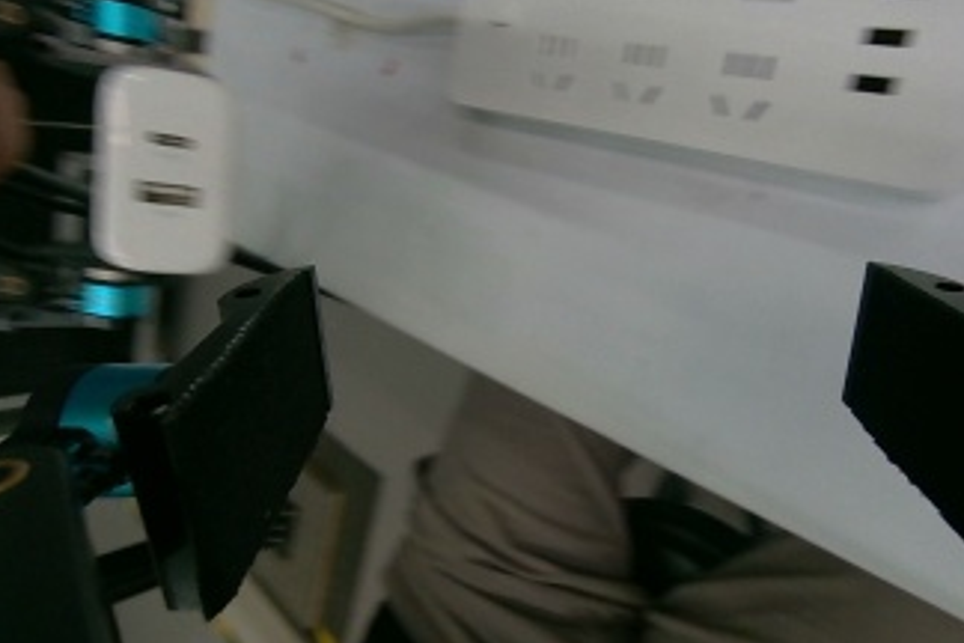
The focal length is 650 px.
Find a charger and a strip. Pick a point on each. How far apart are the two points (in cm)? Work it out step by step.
Charger: pixel (159, 168), depth ≈ 15.8 cm
Strip: pixel (739, 49), depth ≈ 22.2 cm
Gap across the image ≈ 17.2 cm
Depth gap = 22.2 − 15.8 = 6.4 cm
Total distance = √(gap across the image² + depth gap²) = √(17.2² + 6.4²) = 18.4 cm
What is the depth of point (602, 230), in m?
0.294
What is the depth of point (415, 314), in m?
0.374
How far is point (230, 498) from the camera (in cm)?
7.4
